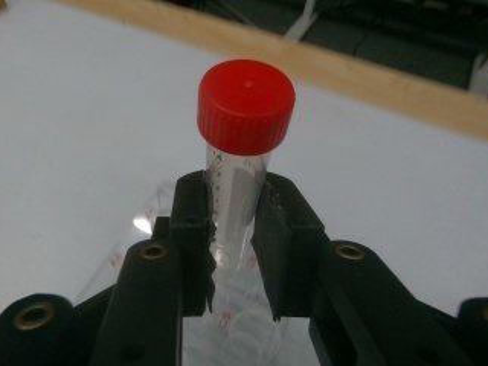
- How wide is the cap, so I know how far to open the claw, in centimetres?
- 1.8 centimetres
